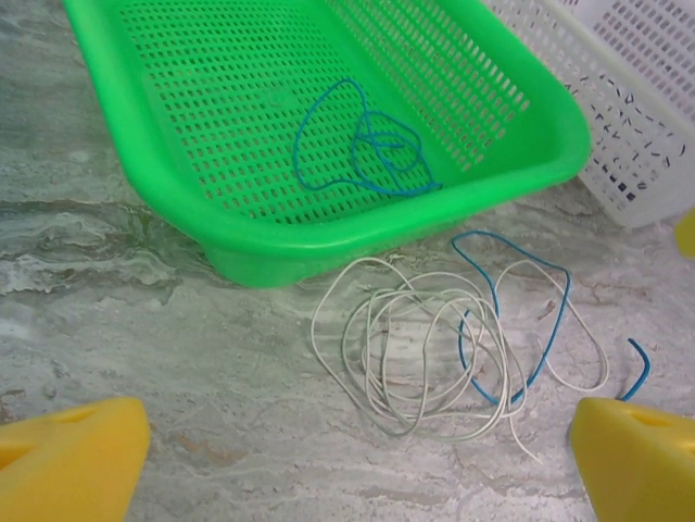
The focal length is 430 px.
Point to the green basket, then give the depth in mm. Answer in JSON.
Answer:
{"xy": [348, 233], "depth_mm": 162}

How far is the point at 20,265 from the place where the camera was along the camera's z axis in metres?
0.216

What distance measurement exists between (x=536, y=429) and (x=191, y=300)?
0.690 ft

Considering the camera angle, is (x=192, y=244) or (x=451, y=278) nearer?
(x=192, y=244)

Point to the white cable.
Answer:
(424, 362)

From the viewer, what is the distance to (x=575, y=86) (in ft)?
1.155

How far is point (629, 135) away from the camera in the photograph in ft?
1.059

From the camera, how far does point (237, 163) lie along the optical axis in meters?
0.286

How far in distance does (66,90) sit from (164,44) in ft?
0.286

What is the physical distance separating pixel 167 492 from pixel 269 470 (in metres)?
0.044

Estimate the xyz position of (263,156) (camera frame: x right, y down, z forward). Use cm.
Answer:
(-6.3, -7.4, 29.9)

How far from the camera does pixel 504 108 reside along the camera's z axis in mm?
294

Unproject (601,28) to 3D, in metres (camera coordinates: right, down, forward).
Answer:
(0.311, -0.291, 0.527)

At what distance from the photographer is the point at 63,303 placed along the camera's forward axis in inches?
8.35

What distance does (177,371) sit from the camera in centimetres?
21.0

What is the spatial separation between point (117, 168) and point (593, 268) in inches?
13.85

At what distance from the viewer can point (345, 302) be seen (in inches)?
10.14

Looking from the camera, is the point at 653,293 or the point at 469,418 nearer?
the point at 469,418

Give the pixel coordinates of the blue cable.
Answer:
(561, 310)

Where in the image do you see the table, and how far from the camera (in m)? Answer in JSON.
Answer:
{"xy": [164, 360], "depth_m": 0.211}

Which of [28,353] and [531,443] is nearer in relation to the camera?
[28,353]
